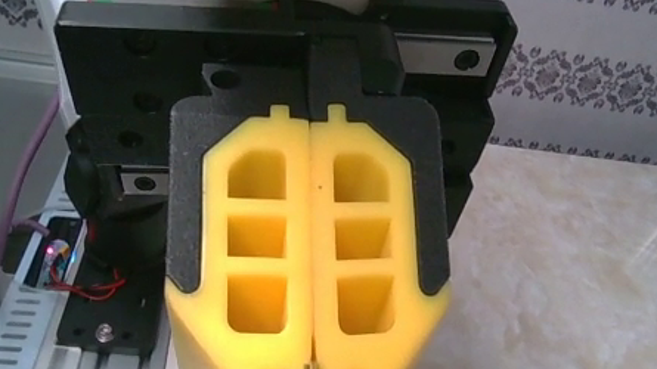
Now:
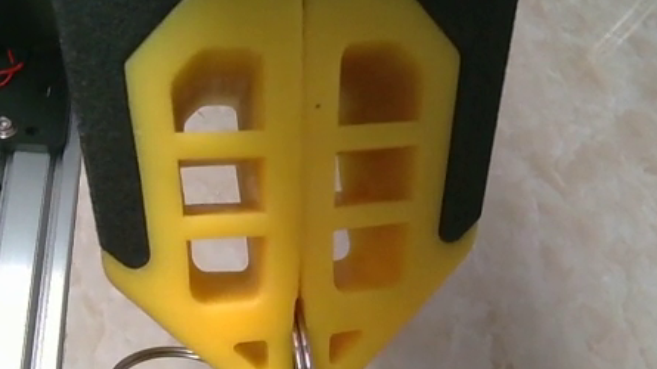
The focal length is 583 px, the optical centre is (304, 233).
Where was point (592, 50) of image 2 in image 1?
[625, 262]
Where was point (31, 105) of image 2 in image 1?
[129, 314]
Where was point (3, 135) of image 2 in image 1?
[103, 339]
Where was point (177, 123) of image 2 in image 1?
moved
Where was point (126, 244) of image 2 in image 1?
moved
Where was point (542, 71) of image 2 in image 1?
[579, 281]
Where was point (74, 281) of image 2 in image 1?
out of view
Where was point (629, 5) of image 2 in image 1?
[654, 221]
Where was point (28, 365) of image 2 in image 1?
out of view
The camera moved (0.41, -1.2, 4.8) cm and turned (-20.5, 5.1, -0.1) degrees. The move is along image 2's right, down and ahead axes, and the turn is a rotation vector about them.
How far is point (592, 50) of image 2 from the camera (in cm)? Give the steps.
Same point in image 1: (625, 262)
Lens distortion: small
Without the rotation = (625, 262) rotated by (20.5, -5.1, 0.1) degrees = (573, 51)
Disparity in x = 573 - 592 = -19 px
Pixels from centre = 573 - 304 = 269 px
Depth = (focal length * move right - pixels from centre * move ahead) / disparity = (583 * 0.41 - 269 * 4.8) / (-19) = (239.03 - 1291.2) / (-19) = -1052.17 / (-19) = 55.4 cm
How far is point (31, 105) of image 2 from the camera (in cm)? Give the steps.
Same point in image 1: (129, 314)
Lens distortion: small
Without the rotation = (129, 314) rotated by (20.5, -5.1, 0.1) degrees = (67, 101)
Disparity in x = 67 - 31 = 36 px
Pixels from centre = 67 - 304 = -237 px
Depth = (focal length * move right - pixels from centre * move ahead) / disparity = (583 * 0.41 - (-237) * 4.8) / 36 = (239.03 - (-1137.6)) / 36 = 1376.63 / 36 = 38.2 cm
